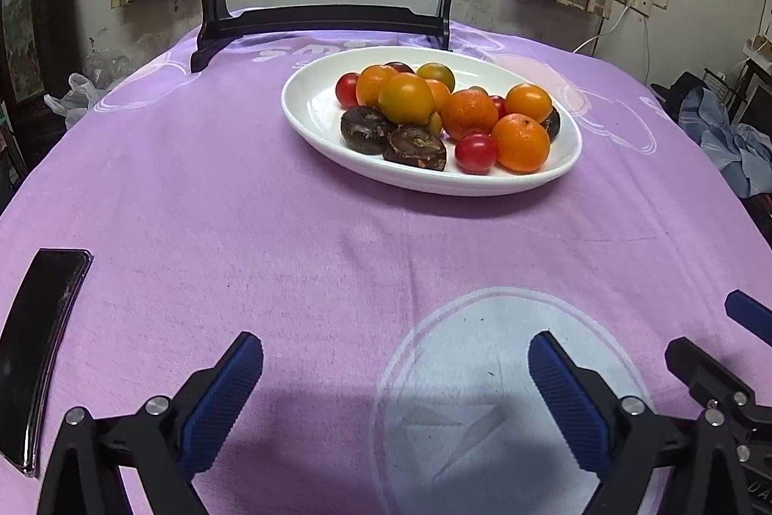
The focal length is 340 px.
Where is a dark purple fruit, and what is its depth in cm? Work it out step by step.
Pixel: (416, 146)
Endpoints: (388, 139), (446, 153)
Size in pixels = sqrt((446 - 388)**2 + (153 - 139)**2) = 60 px
Real size ~ 3.9 cm
Depth = focal length * real size / size in pixels = 340 * 3.9 / 60 = 22.1 cm
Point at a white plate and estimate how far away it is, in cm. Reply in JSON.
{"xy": [310, 104], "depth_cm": 26.8}
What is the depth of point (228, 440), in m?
0.114
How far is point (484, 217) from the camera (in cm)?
21.3
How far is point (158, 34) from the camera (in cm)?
81.0
